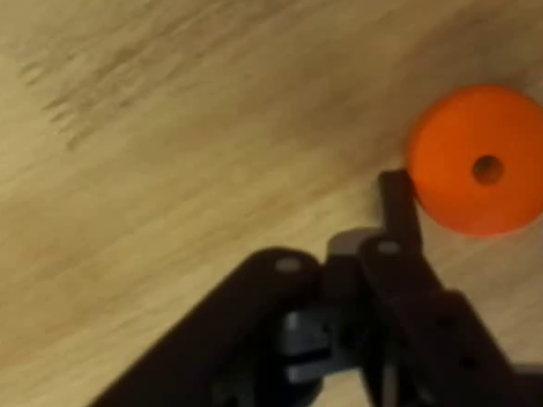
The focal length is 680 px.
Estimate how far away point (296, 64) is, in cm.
16.5
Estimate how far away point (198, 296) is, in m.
0.176
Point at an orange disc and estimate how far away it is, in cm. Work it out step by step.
Pixel: (485, 156)
Edge pixels: (460, 90), (512, 230)
Apparent span = √((512 − 460)² + (230 − 90)²) = 149 px
True span ≈ 3.5 cm
Distance from the camera = focal length × true span / apparent span = 680 × 3.5 / 149 = 16.0 cm
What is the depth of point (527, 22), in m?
0.169
